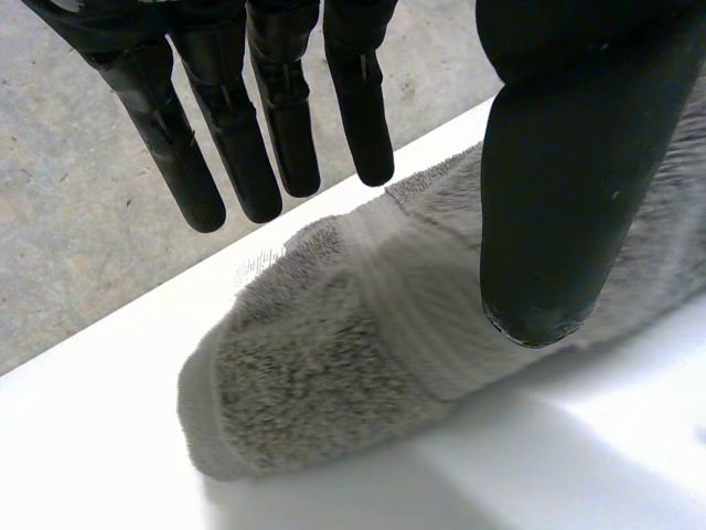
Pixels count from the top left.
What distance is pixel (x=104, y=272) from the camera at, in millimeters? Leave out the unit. 491
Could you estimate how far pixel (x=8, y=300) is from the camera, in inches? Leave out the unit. 17.8
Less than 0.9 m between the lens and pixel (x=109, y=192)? yep
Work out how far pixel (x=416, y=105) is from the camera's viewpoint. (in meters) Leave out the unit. 0.661
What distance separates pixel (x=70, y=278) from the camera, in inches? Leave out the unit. 18.8
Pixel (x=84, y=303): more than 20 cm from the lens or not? yep
